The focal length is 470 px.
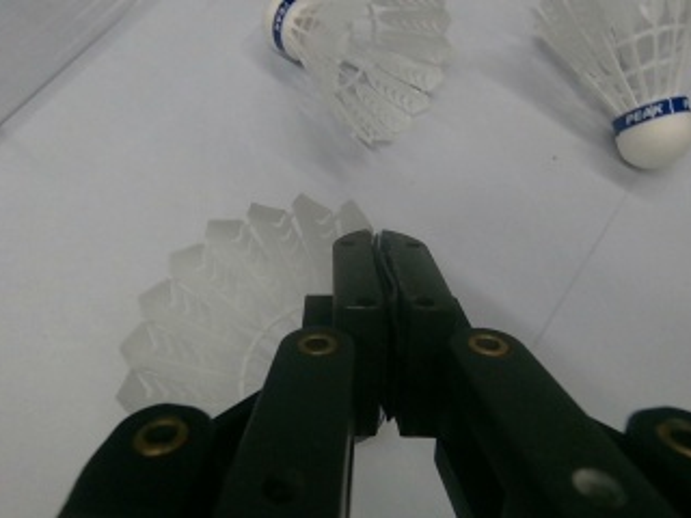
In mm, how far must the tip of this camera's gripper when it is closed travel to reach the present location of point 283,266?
61

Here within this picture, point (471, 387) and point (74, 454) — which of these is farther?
point (74, 454)

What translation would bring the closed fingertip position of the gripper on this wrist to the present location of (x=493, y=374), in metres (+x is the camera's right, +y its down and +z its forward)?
(0.014, 0.010, -0.046)

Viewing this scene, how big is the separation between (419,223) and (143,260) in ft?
0.367

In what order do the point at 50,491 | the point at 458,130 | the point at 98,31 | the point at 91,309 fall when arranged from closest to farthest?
1. the point at 50,491
2. the point at 91,309
3. the point at 458,130
4. the point at 98,31

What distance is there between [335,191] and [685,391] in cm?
14.7

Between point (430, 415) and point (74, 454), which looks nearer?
point (430, 415)

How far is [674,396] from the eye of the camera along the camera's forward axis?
0.164m

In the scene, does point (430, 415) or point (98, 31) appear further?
point (98, 31)

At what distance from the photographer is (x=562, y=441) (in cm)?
5.4

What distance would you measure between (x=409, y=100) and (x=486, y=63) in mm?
42

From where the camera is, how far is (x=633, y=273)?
180 mm

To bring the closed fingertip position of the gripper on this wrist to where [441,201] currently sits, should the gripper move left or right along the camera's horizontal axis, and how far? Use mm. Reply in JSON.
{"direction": "right", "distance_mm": 32}

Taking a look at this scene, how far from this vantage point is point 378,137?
7.94 inches

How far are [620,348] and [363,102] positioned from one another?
14.2cm

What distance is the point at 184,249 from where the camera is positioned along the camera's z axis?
18.8 centimetres

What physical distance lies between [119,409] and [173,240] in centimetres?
6.6

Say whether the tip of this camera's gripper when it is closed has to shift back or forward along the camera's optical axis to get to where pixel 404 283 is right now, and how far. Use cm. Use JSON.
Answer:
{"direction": "back", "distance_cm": 2.5}

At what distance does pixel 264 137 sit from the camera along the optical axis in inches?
8.08

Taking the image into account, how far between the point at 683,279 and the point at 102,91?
0.259 metres

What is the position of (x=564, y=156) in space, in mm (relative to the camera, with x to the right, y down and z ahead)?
(92, -43, 198)

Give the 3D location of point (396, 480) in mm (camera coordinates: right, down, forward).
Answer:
(17, 74, 157)

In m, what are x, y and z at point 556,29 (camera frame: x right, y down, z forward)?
(0.085, -0.093, 0.190)

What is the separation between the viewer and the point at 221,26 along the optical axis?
228mm

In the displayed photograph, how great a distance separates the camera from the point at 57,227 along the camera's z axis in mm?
193

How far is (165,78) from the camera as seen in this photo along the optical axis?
21.8 cm

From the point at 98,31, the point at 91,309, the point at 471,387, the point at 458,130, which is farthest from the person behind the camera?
the point at 98,31
